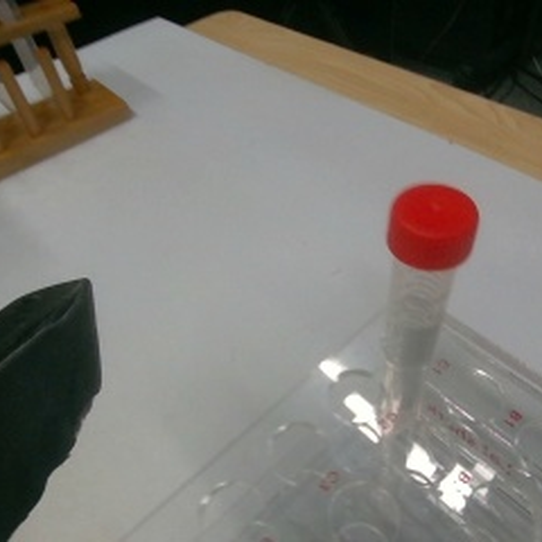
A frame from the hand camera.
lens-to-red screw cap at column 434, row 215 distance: 11.4 cm.
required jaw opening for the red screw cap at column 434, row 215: 1.9 cm.
